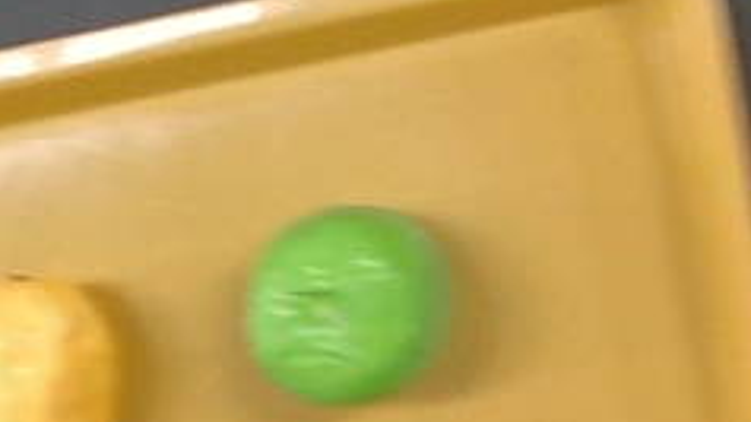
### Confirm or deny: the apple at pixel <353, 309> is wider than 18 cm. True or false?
False

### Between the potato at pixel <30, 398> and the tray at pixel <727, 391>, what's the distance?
~25.5 cm

